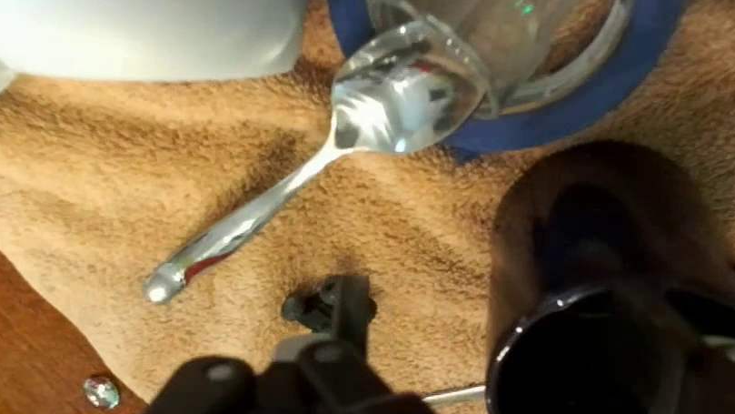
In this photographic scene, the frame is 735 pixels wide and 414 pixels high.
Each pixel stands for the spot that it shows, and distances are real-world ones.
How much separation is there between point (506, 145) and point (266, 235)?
0.112 metres

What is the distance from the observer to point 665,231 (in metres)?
0.186

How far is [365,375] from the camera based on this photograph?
11.5cm

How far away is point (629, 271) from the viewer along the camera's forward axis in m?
0.165

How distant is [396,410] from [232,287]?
0.728 ft

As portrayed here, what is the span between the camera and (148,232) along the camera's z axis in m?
0.303

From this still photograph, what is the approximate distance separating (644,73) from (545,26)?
0.038 metres

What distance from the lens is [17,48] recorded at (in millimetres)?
177

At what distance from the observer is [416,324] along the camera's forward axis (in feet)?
0.980

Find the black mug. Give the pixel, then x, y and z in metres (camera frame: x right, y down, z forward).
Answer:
[561, 267], at (0.052, 0.016, 0.179)

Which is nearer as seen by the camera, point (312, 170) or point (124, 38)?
point (124, 38)

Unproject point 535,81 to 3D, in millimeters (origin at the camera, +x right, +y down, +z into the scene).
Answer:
(56, -42, 225)

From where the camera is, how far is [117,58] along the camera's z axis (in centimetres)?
17.1

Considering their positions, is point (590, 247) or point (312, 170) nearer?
point (590, 247)

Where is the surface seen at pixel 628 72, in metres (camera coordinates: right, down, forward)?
(0.081, -0.042, 0.210)

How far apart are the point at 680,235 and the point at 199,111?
17.6 centimetres

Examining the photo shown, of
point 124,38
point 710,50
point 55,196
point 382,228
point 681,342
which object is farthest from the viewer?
point 55,196

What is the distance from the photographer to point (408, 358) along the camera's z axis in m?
0.309

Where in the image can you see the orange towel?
(78, 186)
